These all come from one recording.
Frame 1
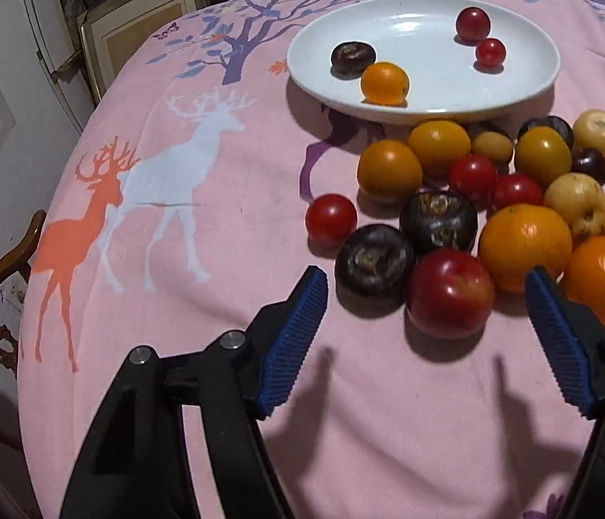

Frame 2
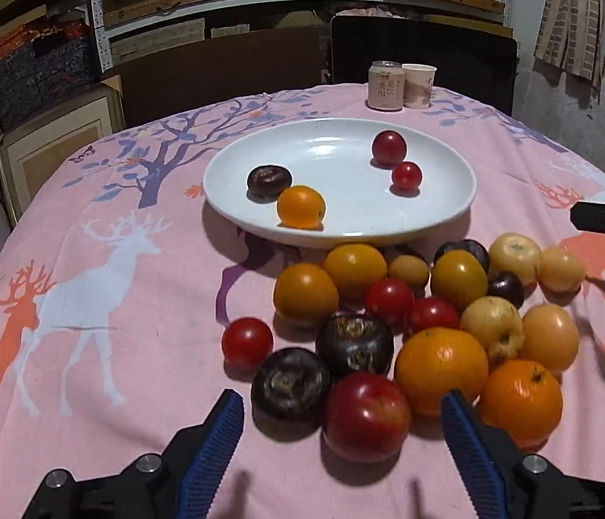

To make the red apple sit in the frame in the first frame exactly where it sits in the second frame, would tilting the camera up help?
yes
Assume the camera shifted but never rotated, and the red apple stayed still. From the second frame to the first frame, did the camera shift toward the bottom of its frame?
yes
